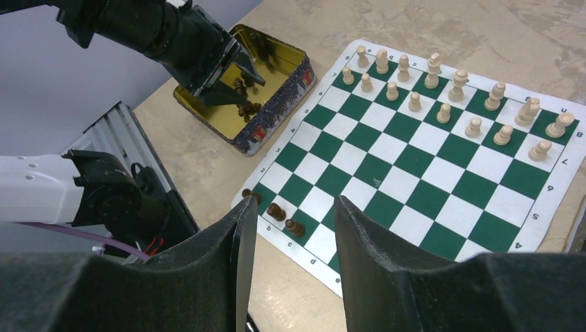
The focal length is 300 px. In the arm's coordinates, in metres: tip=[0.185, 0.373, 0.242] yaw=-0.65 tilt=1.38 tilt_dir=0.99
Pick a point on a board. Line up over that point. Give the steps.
Board: at (452, 189)
Where the gripper would land: (359, 270)
Offset right in the picture ≈ 0.116 m
Offset up in the picture ≈ 0.084 m
Picture right, in the arm's axes = (cos(yaw), sin(yaw)) = (cos(-0.65), sin(-0.65)) = (0.796, -0.605)
Picture up, in the arm's axes = (-sin(yaw), cos(yaw)) = (0.605, 0.796)
Move = offset right × picture right + offset up × picture up = 0.116 × (0.796, -0.605) + 0.084 × (0.605, 0.796) = (0.143, -0.003) m
New position = tip + move = (0.185, 0.373) + (0.143, -0.003) = (0.328, 0.370) m
Distance to move = √(0.143² + (-0.003)²) = 0.143 m
Already lined up (within 0.02 m)? 0.143 ≥ 0.02, so no
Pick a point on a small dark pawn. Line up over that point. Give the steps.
Small dark pawn: at (294, 226)
Where the gripper would land: (359, 270)
Offset right in the picture ≈ -0.068 m
Offset up in the picture ≈ 0.049 m
Picture right, in the arm's axes = (cos(yaw), sin(yaw)) = (cos(-0.65), sin(-0.65)) = (0.796, -0.605)
Picture up, in the arm's axes = (-sin(yaw), cos(yaw)) = (0.605, 0.796)
Move = offset right × picture right + offset up × picture up = -0.068 × (0.796, -0.605) + 0.049 × (0.605, 0.796) = (-0.024, 0.080) m
New position = tip + move = (0.185, 0.373) + (-0.024, 0.080) = (0.161, 0.453) m
Distance to move = √((-0.024)² + 0.080²) = 0.084 m
Already lined up (within 0.02 m)? 0.084 ≥ 0.02, so no
